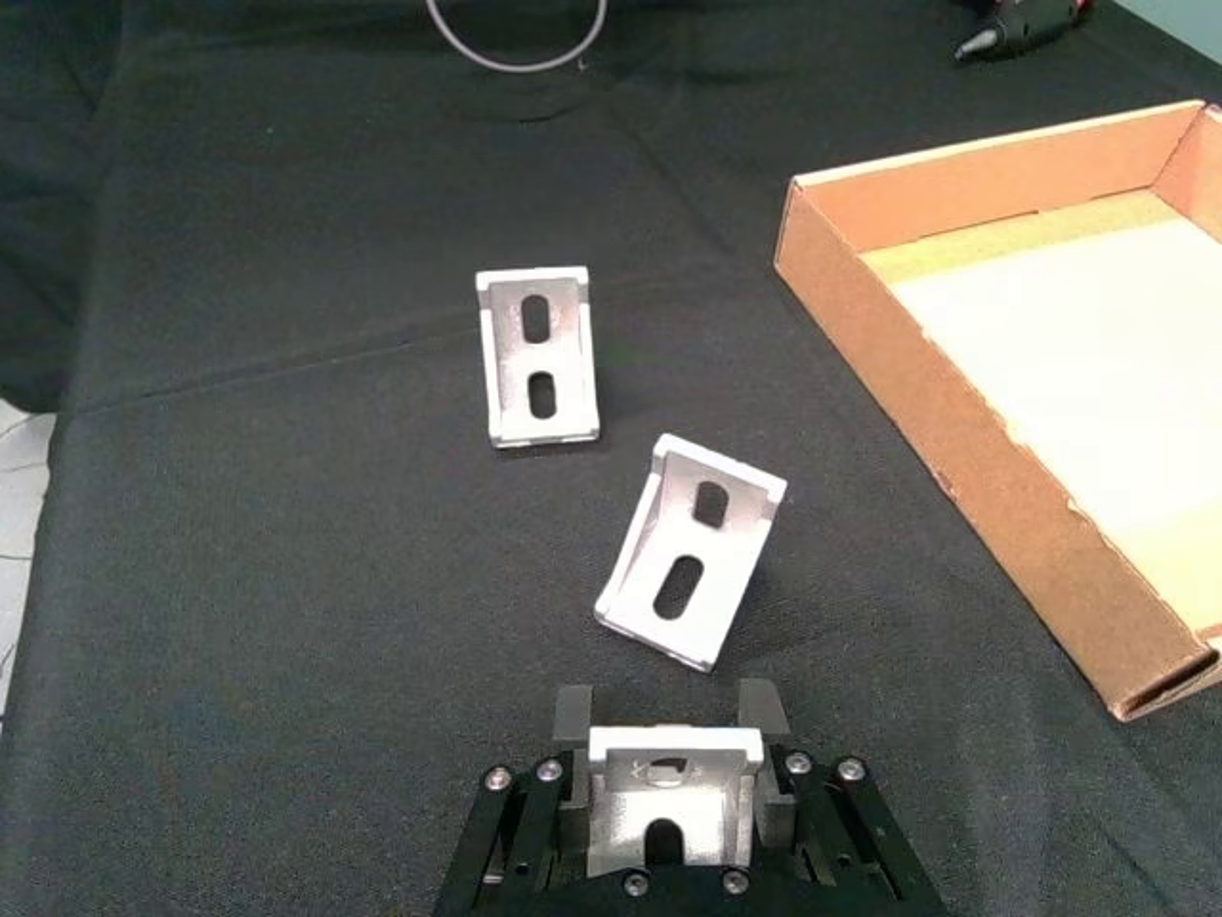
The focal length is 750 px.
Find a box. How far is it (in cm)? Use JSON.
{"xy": [1016, 287], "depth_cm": 30.1}
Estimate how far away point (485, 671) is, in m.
0.20
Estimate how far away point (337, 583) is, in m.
0.22
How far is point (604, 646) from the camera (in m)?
0.21
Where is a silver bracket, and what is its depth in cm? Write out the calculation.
Position in the image: (524, 390)
Endpoints: (531, 270), (544, 441)
Apparent span = √((544 − 531)² + (441 − 270)²) = 171 px
Actual span ≈ 5.4 cm
Distance = focal length × actual span / apparent span = 750 × 5.4 / 171 = 23.7 cm
